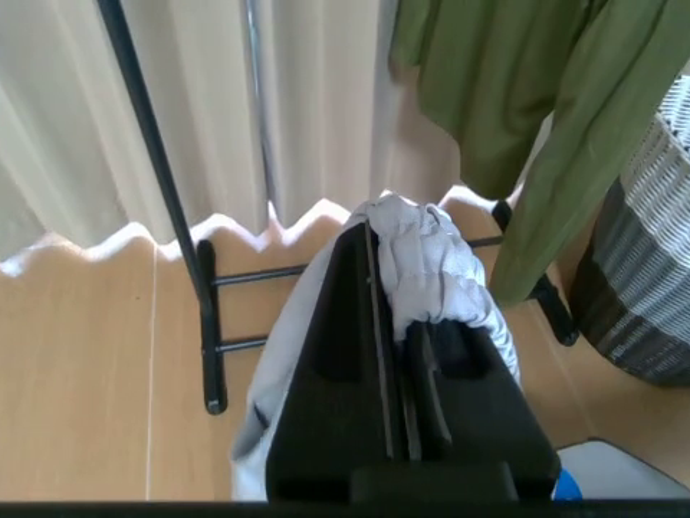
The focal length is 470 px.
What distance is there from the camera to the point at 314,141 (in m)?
1.01

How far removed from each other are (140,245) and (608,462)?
1017 mm

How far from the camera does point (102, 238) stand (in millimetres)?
1102

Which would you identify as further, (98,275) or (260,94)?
(98,275)

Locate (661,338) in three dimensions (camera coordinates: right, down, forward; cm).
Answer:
(58.9, 14.8, 86.9)

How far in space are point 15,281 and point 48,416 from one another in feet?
1.14

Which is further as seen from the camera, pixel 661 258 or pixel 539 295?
pixel 539 295

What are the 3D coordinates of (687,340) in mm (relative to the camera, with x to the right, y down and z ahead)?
(616, 146, 840)

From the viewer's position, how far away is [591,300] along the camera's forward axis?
96.8 centimetres

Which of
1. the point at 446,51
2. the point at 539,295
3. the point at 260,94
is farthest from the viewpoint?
the point at 539,295

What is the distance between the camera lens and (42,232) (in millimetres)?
1080

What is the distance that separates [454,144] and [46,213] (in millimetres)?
899

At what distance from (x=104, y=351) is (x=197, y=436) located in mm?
276

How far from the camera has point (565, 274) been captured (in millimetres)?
1092

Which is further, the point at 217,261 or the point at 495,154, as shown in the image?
the point at 217,261

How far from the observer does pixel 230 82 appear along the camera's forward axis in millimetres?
825

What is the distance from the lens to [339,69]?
87.6 cm

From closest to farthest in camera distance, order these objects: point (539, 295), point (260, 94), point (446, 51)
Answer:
point (446, 51), point (260, 94), point (539, 295)

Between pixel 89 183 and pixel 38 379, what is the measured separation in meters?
0.40

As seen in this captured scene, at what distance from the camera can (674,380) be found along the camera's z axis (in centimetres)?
93.7

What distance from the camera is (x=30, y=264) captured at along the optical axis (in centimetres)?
107.9

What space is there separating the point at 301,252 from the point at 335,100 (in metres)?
0.37

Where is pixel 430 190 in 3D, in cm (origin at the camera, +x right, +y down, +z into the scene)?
(20.9, -16.7, 115.5)
